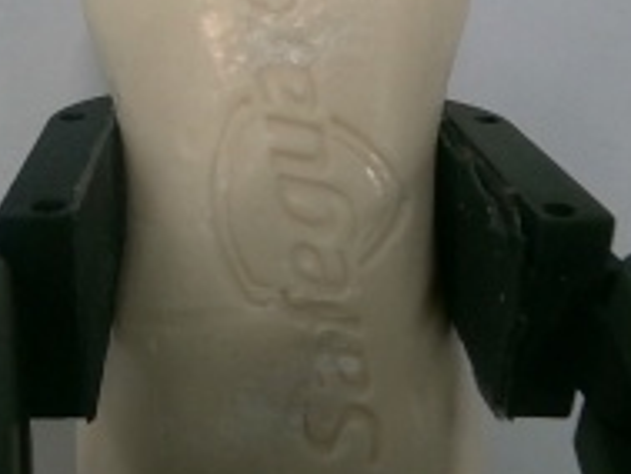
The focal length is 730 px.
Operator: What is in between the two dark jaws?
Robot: A smooth cream-coloured object
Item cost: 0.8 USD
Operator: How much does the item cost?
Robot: The item costs 0.8 USD.
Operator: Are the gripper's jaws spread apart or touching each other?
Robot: The jaws are spread apart, with a pale object between them.
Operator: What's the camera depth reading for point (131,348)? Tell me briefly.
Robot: Looks like 7.6 centimeters.
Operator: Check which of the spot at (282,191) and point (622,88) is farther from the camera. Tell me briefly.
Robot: That's point (622,88).
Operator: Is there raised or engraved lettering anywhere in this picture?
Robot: Yes, there is lettering on the surface of the cream object.
